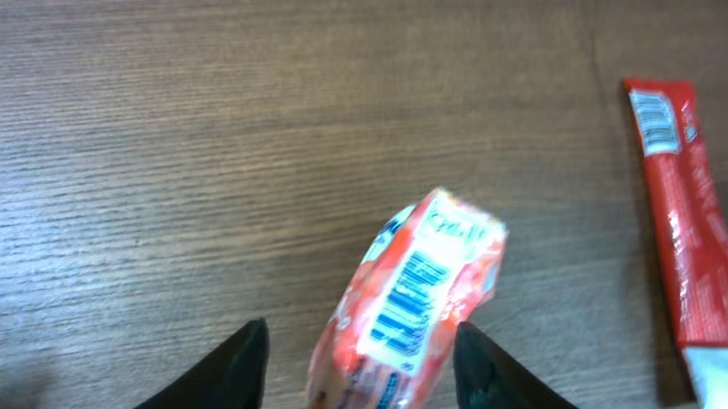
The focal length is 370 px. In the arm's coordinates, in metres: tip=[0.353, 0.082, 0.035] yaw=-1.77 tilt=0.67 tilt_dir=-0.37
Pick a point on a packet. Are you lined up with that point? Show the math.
Packet: at (423, 280)
Where the gripper would land if lowered vertically: (359, 338)
Gap right in the image: about 0.015 m
Gap up in the image: about 0.014 m
Image right, in the arm's axes = (cos(yaw), sin(yaw)) = (cos(-1.77), sin(-1.77)) = (-0.198, -0.980)
Image up, in the arm's axes = (-sin(yaw), cos(yaw)) = (0.980, -0.198)
Move = gap right * image right + gap up * image up = 0.015 * (-0.198, -0.980) + 0.014 * (0.980, -0.198) = (0.011, -0.017) m
New position = tip + move = (0.353, 0.082) + (0.011, -0.017) = (0.364, 0.065) m
Length of the move = sqrt(0.011^2 + (-0.017)^2) = 0.02025 m
Lined up (within 0.02 m)? 0.02025 >= 0.02, so no
